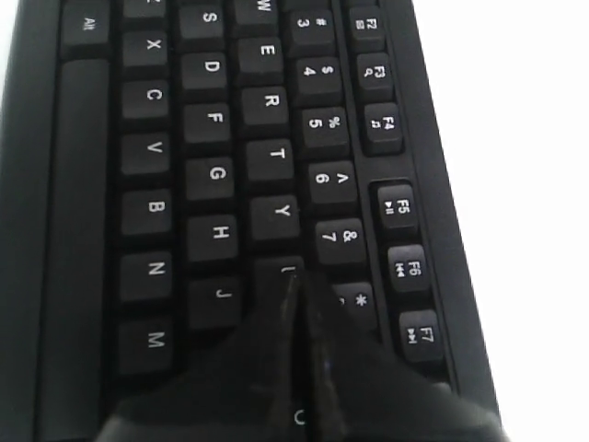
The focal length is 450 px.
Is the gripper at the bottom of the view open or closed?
The gripper appears to be closed, with its fingers together.
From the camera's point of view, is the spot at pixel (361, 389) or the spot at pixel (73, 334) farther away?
The spot at pixel (73, 334).
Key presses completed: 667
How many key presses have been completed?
667 key presses
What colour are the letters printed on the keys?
White
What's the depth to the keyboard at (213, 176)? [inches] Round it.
Roughly 6 inches.
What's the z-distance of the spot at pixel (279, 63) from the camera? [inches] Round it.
Roughly 6 inches.
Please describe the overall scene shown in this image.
A black keyboard lies on a plain white surface and appears rotated, so that its letters are turned sideways. Part of a dark gripper extends into the view from the bottom and covers some of the keys.
